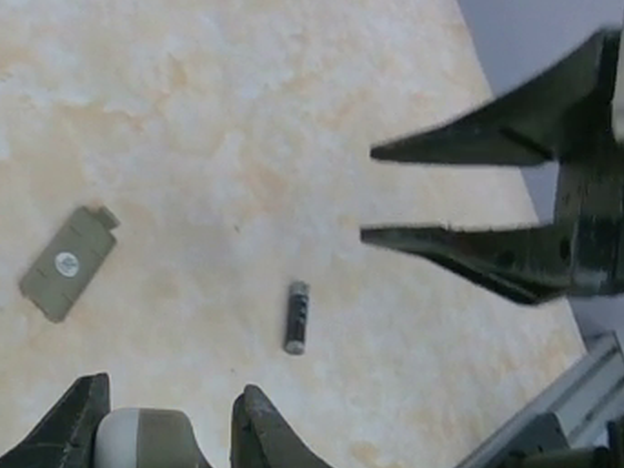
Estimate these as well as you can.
which is nearer, pixel [257, 268] or pixel [150, 299] pixel [150, 299]
Distance of pixel [381, 263] from the lens? No need to be exact. roughly 54 centimeters
Estimate the true distance between pixel [161, 332] and pixel [288, 459]. No need to be exact. roughly 27 centimeters
What's the straight distance from pixel [150, 299] over to pixel [257, 268]? No need to be exact. roughly 8 centimeters
Which of pixel [39, 243] and pixel [490, 30] is at the front, depth-wise? pixel [39, 243]
